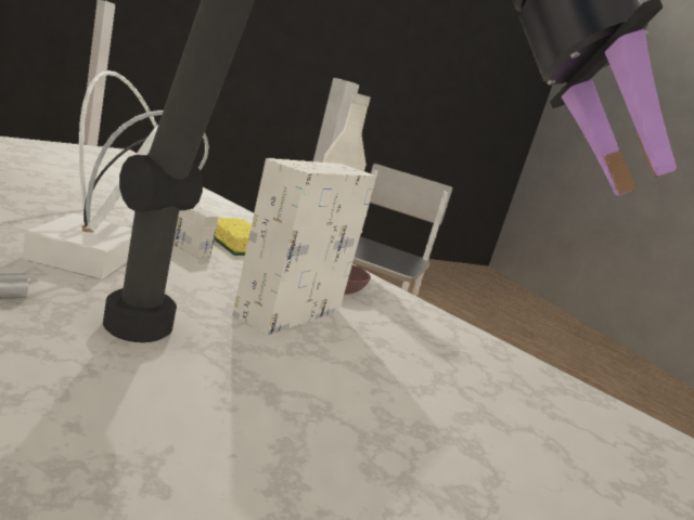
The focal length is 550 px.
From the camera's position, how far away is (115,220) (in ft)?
3.039

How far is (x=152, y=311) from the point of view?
0.571m

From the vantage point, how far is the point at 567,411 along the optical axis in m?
0.683

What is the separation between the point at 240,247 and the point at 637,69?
70.9 centimetres

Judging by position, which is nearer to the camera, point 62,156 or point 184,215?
point 184,215

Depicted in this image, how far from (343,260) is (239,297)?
0.154 m

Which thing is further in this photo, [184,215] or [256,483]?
[184,215]

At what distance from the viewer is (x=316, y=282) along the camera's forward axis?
0.714 metres

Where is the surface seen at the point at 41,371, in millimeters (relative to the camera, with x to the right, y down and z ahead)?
(-270, 98, 486)

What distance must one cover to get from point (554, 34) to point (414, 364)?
464 mm

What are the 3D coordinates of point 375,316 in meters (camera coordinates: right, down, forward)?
(0.043, 0.084, 0.816)

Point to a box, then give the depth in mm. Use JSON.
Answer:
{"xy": [300, 243], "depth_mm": 651}

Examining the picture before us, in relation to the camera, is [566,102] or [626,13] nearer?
[626,13]

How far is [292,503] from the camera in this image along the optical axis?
1.355 feet

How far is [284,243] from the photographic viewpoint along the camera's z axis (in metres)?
0.635

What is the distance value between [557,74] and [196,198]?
14.53 inches

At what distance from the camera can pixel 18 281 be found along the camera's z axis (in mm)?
585

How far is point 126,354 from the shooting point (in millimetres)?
546
